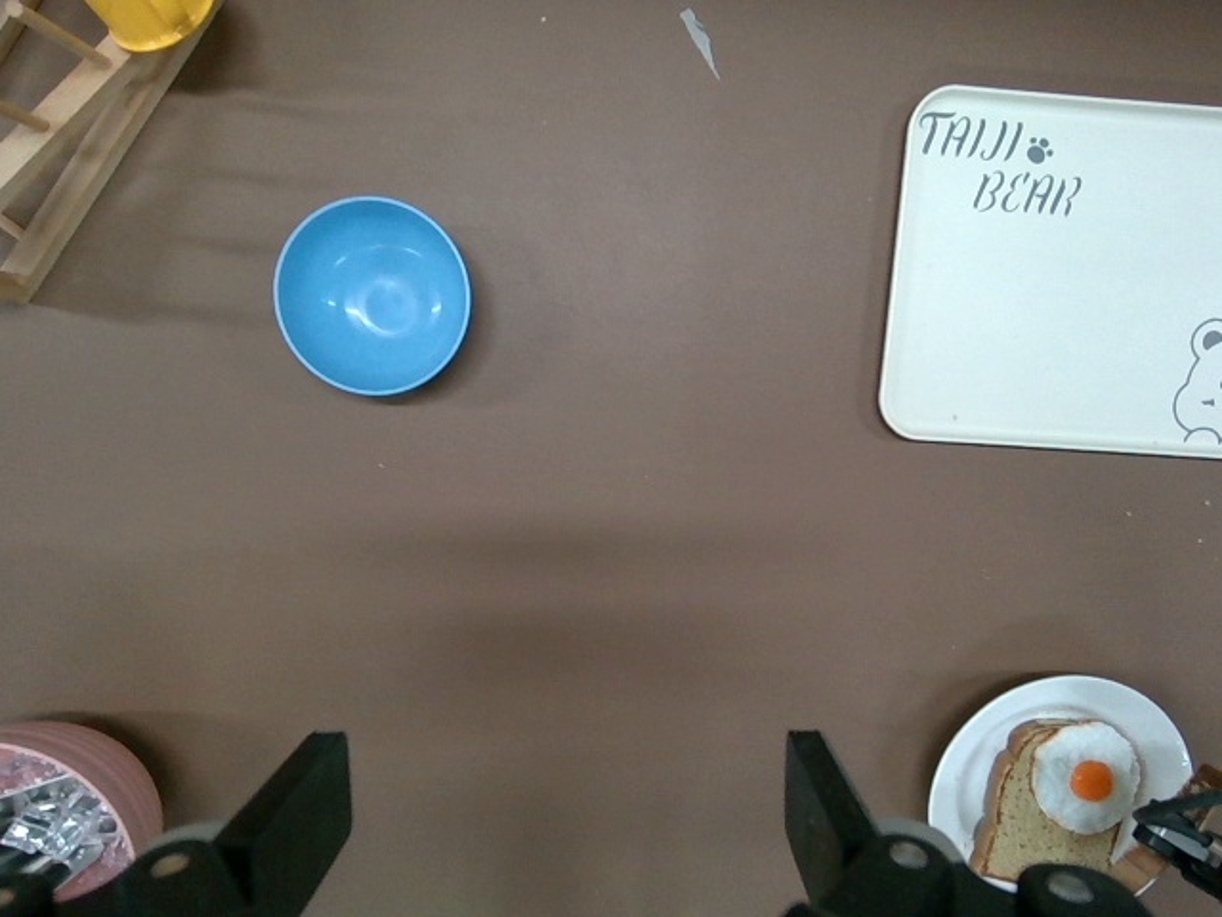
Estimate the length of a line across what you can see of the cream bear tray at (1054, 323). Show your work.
True size: about 26.6 cm
Edge pixels: (1049, 445), (1070, 96)
Size in pixels = sqrt((1070 - 1049)^2 + (445 - 96)^2) = 350 px
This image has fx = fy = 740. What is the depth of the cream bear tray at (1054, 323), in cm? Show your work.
Depth = focal length * true size / size in pixels = 740 * 26.6 / 350 = 56.2 cm
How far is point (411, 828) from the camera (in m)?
0.62
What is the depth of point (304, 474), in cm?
57.5
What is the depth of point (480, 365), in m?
0.57
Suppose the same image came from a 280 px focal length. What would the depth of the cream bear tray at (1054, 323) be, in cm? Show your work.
Depth = focal length * true size / size in pixels = 280 * 26.6 / 350 = 21.3 cm
